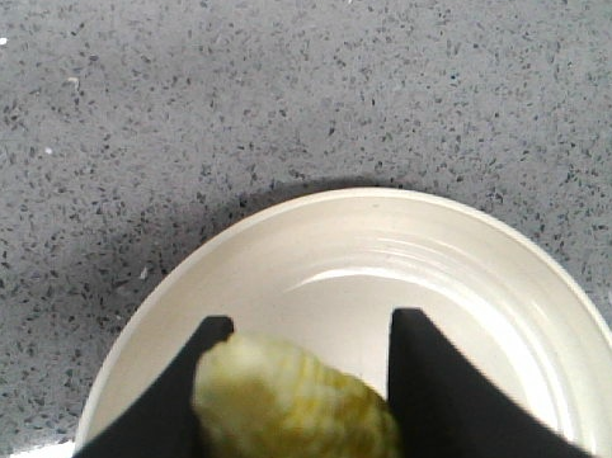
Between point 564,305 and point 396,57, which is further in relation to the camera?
point 396,57

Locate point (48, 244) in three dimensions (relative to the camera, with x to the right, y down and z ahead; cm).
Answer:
(-9.1, 0.5, 22.6)

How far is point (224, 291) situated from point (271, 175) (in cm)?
5.1

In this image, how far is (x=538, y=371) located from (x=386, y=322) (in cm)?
6.2

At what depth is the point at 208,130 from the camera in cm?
23.9

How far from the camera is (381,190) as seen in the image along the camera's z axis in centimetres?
22.1

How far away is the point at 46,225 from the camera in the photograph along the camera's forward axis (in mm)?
226

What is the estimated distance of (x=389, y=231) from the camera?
0.229m

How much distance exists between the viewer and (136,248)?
23.0cm

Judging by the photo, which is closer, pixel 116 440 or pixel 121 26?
pixel 116 440

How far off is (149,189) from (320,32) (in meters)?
0.093

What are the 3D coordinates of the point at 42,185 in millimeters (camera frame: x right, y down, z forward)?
(-95, -16, 228)

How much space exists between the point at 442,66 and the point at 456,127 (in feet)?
0.087

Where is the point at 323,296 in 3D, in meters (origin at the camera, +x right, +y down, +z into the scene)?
(0.006, 0.024, 0.231)

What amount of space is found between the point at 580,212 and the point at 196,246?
6.30 inches

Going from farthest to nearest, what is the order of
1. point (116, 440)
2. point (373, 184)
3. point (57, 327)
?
point (373, 184) > point (57, 327) > point (116, 440)

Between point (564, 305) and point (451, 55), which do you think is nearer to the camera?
point (564, 305)

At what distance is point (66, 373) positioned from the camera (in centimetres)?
22.4

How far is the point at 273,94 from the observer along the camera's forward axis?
0.804 feet

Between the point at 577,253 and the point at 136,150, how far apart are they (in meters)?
0.183

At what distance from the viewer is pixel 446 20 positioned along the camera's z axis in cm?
26.3

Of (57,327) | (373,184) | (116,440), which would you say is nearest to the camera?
(116,440)

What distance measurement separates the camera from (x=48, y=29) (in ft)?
0.768
